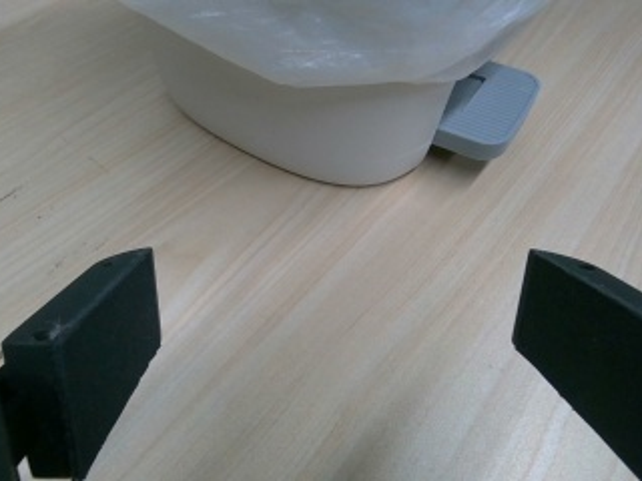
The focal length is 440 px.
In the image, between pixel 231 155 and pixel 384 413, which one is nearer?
pixel 384 413

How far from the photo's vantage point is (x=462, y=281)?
19.9 centimetres

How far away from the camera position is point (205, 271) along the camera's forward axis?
19.5 cm

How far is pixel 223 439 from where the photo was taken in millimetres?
156

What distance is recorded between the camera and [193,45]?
0.631ft

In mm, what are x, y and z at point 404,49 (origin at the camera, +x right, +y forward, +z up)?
(28, 149, 65)

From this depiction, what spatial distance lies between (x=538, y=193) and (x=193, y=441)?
20.1 cm

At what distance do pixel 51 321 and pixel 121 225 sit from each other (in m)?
0.155

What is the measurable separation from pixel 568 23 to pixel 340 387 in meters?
0.322

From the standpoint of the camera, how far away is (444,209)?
222mm

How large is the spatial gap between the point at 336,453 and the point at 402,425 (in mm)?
27

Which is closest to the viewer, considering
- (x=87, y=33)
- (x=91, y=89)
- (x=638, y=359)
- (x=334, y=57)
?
(x=638, y=359)

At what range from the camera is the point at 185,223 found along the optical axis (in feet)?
0.689

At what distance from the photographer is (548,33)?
320 mm

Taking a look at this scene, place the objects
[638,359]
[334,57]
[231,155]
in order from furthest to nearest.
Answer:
[231,155]
[334,57]
[638,359]

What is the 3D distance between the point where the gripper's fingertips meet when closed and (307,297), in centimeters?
7.9

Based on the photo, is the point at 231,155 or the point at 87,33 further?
the point at 87,33

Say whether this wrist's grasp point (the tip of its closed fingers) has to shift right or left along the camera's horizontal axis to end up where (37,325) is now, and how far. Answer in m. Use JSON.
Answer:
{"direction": "left", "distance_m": 0.047}

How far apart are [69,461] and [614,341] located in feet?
0.297

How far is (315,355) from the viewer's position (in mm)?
176

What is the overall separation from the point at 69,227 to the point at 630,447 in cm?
22.2

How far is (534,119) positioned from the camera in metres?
0.265

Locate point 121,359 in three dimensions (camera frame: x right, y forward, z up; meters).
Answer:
(-0.037, 0.079, -0.022)

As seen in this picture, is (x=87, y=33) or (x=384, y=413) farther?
(x=87, y=33)

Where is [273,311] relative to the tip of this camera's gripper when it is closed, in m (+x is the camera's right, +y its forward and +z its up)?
(-0.024, 0.072, -0.023)

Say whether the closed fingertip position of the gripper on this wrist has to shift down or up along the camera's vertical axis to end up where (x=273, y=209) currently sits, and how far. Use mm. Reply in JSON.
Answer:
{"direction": "up", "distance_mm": 23}

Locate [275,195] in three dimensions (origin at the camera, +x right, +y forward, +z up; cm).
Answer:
(-2.3, 22.2, 2.3)
